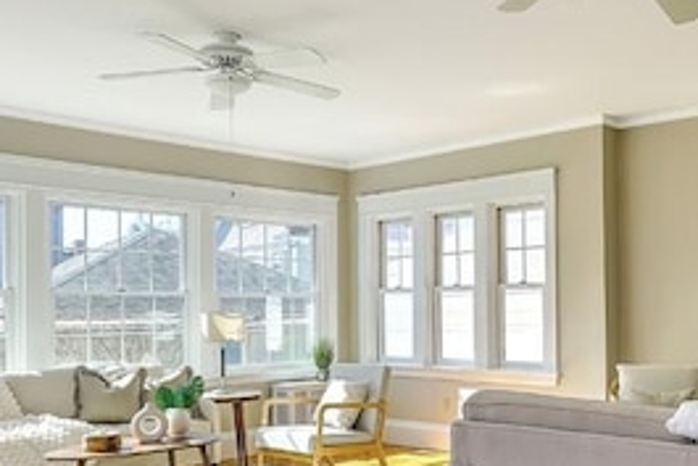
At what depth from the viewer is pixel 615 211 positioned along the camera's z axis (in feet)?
20.4

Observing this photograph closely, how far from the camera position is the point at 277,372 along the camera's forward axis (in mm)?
7783

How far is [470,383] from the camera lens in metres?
7.03

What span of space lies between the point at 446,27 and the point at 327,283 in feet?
13.8

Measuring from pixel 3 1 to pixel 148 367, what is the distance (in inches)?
124

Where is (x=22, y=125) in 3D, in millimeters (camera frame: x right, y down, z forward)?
(-2323, -761, 6611)

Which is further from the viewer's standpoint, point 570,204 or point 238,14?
point 570,204

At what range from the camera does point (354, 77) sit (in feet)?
17.5

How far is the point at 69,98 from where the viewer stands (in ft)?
20.3

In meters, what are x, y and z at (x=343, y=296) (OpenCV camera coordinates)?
(-0.01, 0.65, 8.25)

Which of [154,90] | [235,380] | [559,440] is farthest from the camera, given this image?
[235,380]

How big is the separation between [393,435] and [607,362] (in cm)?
246

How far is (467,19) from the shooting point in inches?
166

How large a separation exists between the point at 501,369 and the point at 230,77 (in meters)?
3.50

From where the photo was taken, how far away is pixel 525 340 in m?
6.74

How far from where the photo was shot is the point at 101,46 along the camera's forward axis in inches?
194

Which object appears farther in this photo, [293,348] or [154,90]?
[293,348]

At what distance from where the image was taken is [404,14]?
13.7 feet

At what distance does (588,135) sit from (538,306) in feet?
4.89

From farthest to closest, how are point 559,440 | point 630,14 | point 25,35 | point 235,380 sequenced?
1. point 235,380
2. point 25,35
3. point 630,14
4. point 559,440

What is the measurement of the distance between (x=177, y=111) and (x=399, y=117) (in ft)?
5.39

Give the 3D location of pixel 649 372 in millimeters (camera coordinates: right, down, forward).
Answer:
(2147, 996, 5416)

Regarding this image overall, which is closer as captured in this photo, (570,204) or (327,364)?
(570,204)
